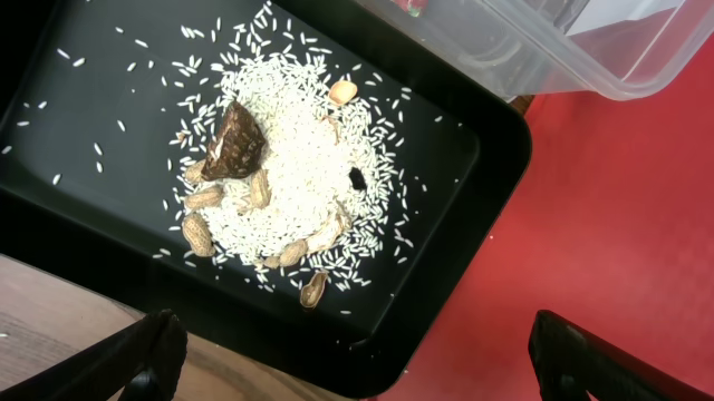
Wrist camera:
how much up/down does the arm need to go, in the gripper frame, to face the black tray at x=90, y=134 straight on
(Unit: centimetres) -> 1.8 cm up
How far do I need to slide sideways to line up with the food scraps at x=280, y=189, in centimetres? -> 4.5 cm to the left
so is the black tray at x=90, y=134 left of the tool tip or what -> yes
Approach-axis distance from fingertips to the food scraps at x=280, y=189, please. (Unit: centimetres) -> 12.5 cm
